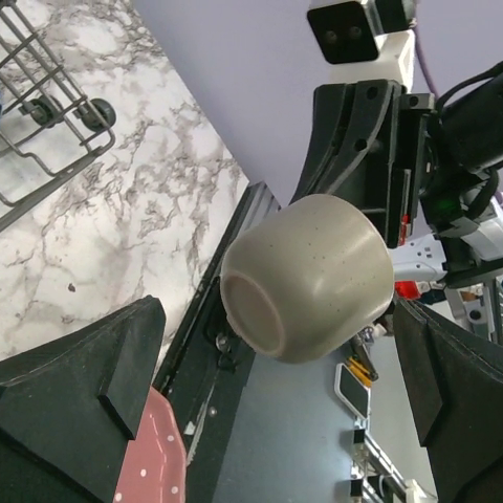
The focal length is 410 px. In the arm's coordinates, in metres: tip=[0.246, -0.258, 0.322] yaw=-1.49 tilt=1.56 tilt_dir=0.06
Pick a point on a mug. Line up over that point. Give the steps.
Mug: pixel (308, 274)
Spot straight below the gripper: (277, 308)
Gap right in the image: about -0.001 m
Gap up in the image: about 0.009 m
Image right, in the arm's axes = (cos(yaw), sin(yaw)) = (cos(-1.49), sin(-1.49)) = (0.081, -0.997)
Image up, in the arm's axes = (-sin(yaw), cos(yaw)) = (0.997, 0.081)
Move = gap right * image right + gap up * image up = -0.001 * (0.081, -0.997) + 0.009 * (0.997, 0.081) = (0.009, 0.002) m
Target = tip + move = (0.246, -0.258) + (0.009, 0.002) = (0.255, -0.256) m
Distance to move = sqrt(0.009^2 + 0.002^2) = 0.009 m
Lined up already (within 0.02 m)? 0.009 < 0.02, so yes
